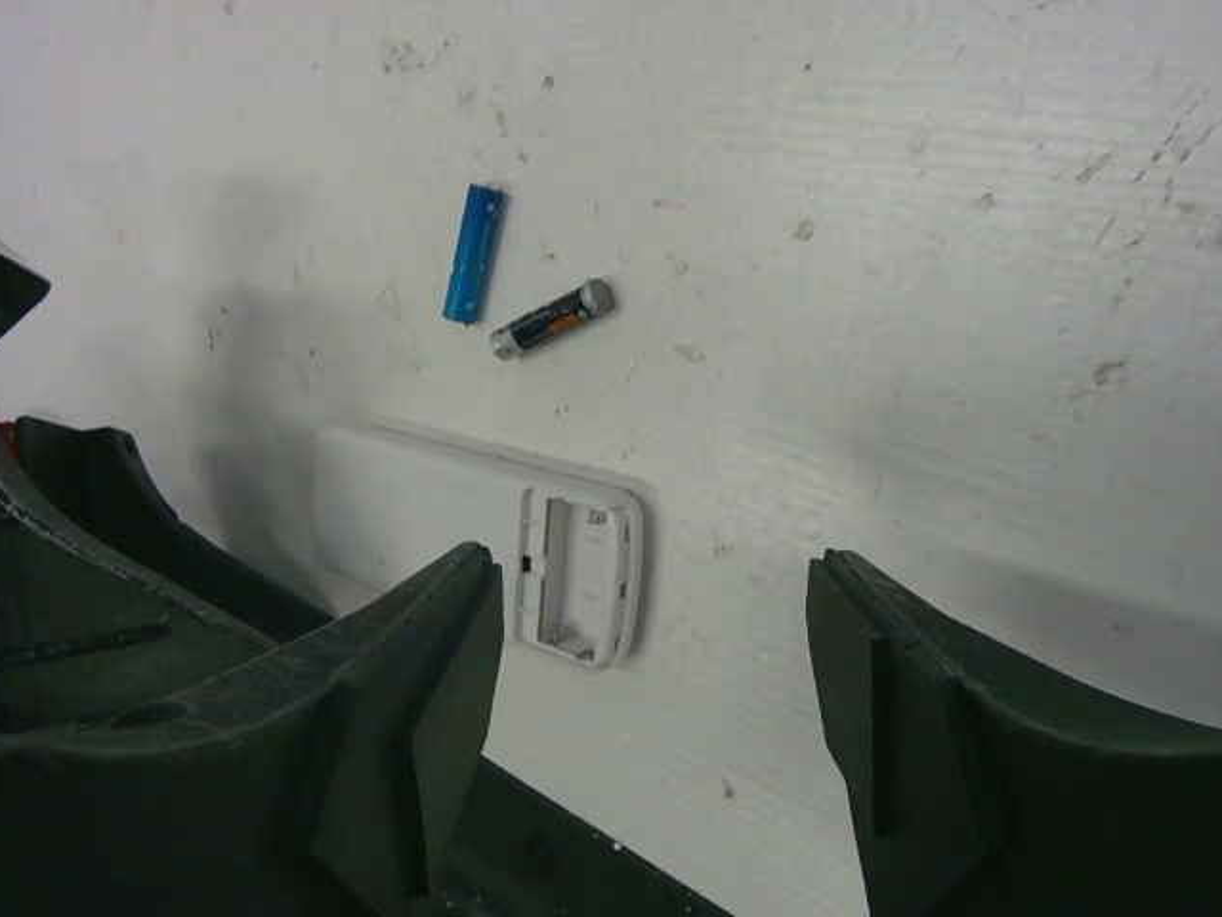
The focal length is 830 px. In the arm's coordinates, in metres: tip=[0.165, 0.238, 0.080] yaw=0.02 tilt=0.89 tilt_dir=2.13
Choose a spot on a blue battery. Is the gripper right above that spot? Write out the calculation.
Blue battery: pixel (482, 211)
Going straight down, the gripper lands at: (817, 492)
Error right in the picture ≈ -0.107 m
Error up in the picture ≈ 0.077 m
Picture right, in the arm's axes = (cos(yaw), sin(yaw)) = (cos(0.02), sin(0.02)) = (1.000, 0.020)
Picture up, in the arm's axes = (-sin(yaw), cos(yaw)) = (-0.020, 1.000)
Move = error right × picture right + error up × picture up = -0.107 × (1.000, 0.020) + 0.077 × (-0.020, 1.000) = (-0.109, 0.075) m
New position = tip + move = (0.165, 0.238) + (-0.109, 0.075) = (0.056, 0.313) m
Distance to move = √((-0.109)² + 0.075²) = 0.132 m
Lined up (within 0.02 m)? 0.132 ≥ 0.02, so no
